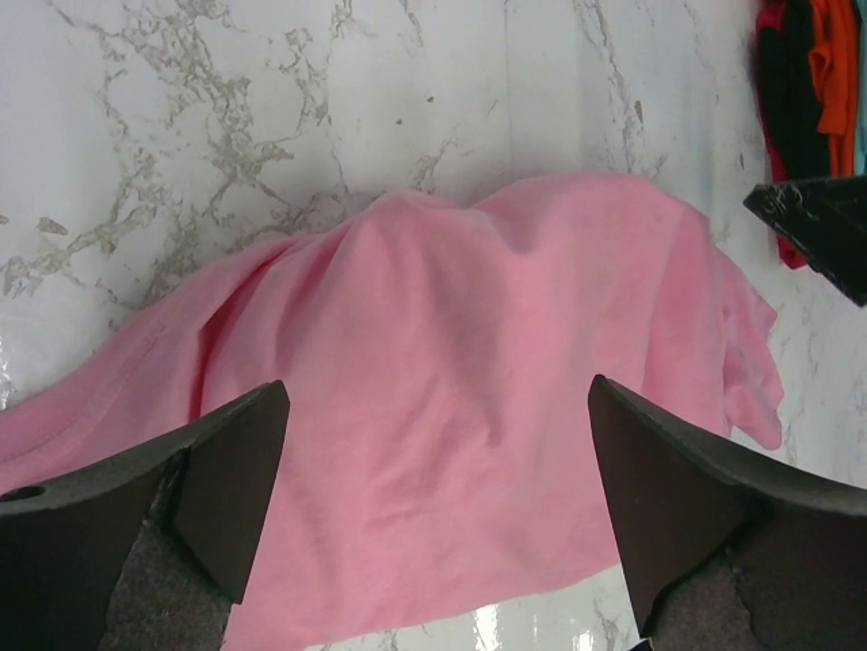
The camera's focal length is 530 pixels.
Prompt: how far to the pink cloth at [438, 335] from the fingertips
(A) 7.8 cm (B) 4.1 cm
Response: (A) 7.8 cm

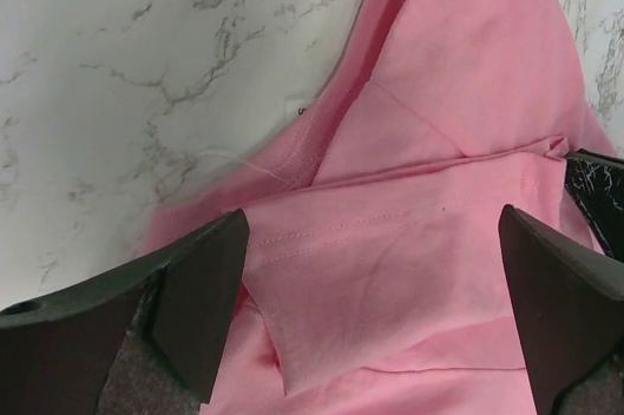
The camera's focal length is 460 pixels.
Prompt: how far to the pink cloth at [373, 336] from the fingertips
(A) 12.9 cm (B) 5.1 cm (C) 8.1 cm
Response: (B) 5.1 cm

